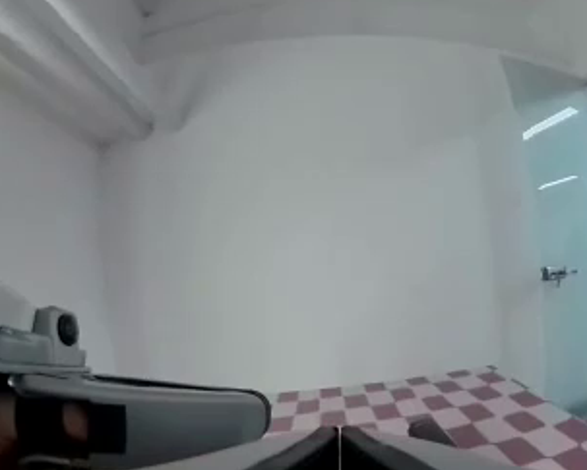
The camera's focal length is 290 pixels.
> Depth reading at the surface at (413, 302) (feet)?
~4.5 ft
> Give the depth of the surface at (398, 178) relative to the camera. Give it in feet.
~4.7 ft
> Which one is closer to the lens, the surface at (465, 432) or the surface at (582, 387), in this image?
the surface at (465, 432)
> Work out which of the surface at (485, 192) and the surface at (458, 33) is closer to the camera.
the surface at (485, 192)
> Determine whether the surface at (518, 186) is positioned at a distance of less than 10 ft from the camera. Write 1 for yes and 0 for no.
1
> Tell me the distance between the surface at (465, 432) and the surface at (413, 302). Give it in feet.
~3.1 ft
